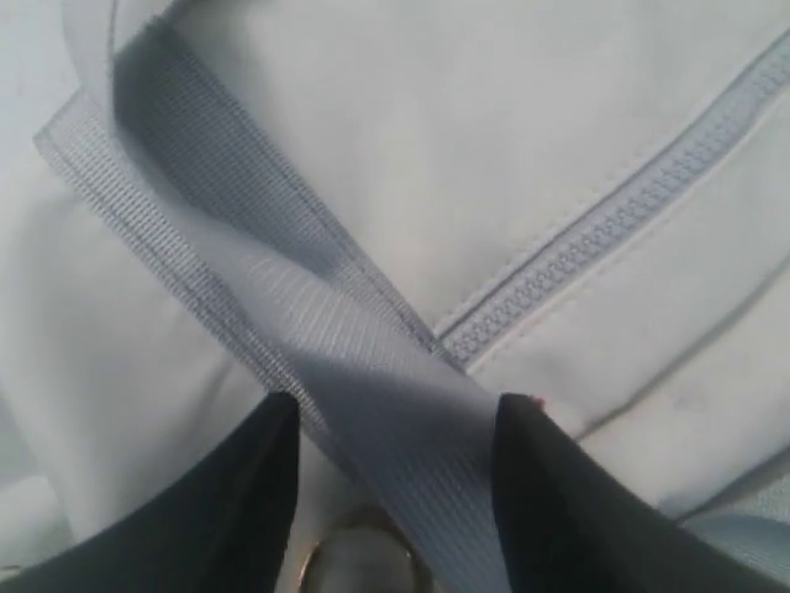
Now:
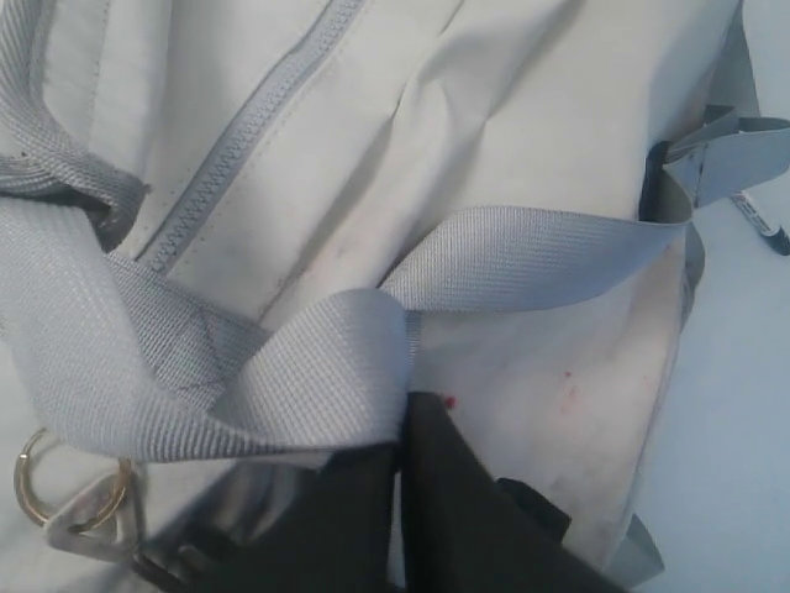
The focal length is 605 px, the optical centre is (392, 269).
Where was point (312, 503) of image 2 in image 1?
on the gripper
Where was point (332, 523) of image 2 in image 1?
on the gripper
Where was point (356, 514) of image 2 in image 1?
on the gripper
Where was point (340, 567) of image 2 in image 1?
on the gripper
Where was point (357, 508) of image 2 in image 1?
on the gripper
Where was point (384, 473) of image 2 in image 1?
on the gripper
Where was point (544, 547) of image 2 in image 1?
on the gripper
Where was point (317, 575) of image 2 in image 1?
on the gripper
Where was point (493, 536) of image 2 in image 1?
on the gripper
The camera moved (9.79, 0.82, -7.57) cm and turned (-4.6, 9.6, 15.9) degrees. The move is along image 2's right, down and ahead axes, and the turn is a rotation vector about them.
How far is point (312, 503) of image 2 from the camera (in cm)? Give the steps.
In image 1: it moves with the camera, so can't triangulate
Depth by eye ≈ 7.7 cm
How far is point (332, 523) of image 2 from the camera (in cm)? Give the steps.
In image 1: it moves with the camera, so can't triangulate
Depth by eye ≈ 7.3 cm
